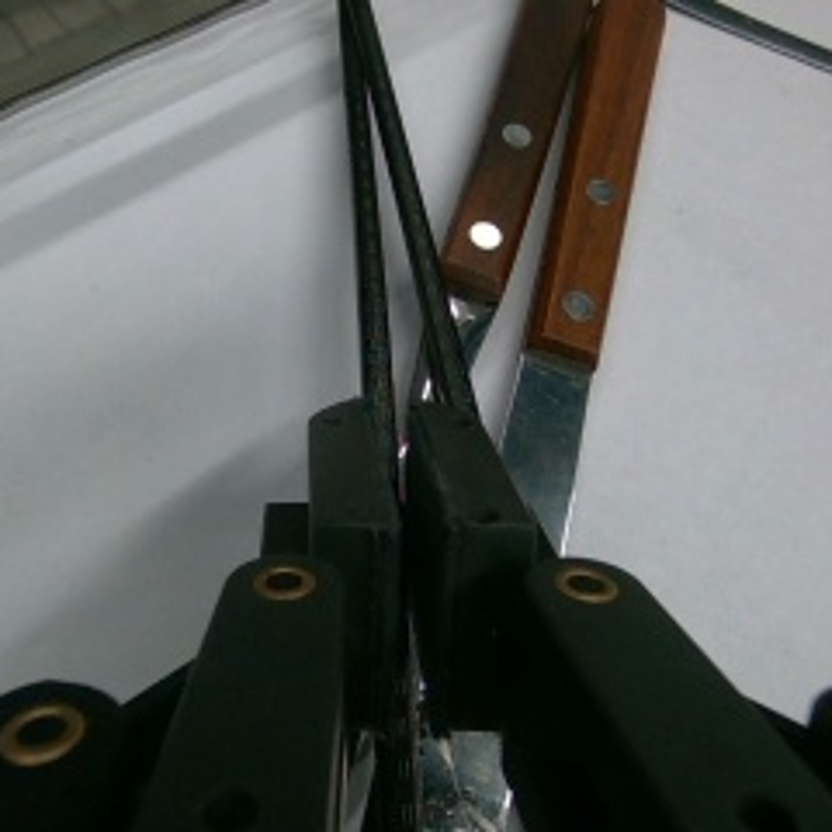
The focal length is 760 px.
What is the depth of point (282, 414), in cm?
13.1
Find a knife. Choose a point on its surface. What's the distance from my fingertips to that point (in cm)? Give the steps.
Where the fingertips would meet: at (386, 466), depth: about 11.4 cm
Knife: at (611, 109), depth: about 15.5 cm
Ahead = object depth - fingertip depth = 15.5 - 11.4 = 4.1 cm
Right of the fingertips: about 5.0 cm
Down from the fingertips: about -7.1 cm
Distance = sqrt(ahead^2 + right^2 + down^2) = sqrt(4.1^2 + 5.0^2 + (-7.1)^2) = 9.6 cm
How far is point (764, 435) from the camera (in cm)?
13.9
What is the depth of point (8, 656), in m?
0.111
